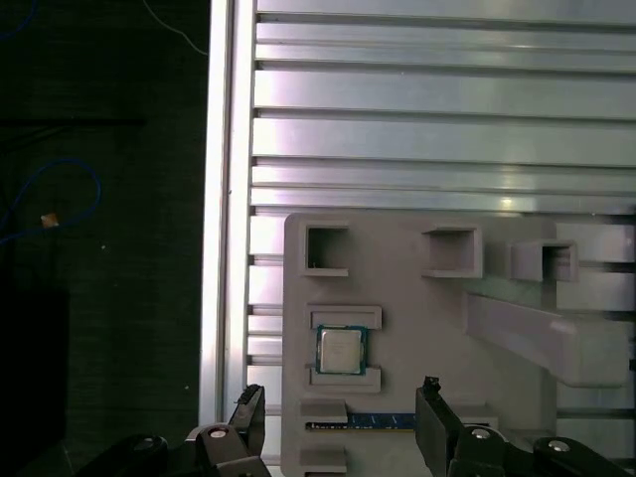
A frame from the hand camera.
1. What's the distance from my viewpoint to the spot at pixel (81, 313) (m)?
I'd say 1.154 m.
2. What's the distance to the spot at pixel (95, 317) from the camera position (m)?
Its depth is about 1.154 m.
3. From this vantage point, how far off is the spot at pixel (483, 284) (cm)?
The camera is 31.2 cm from the spot at pixel (483, 284).
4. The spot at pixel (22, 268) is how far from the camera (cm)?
It's about 115.5 cm away.
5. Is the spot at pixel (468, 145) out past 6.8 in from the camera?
Yep.
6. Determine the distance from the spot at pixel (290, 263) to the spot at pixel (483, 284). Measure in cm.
My estimate is 15.4 cm.
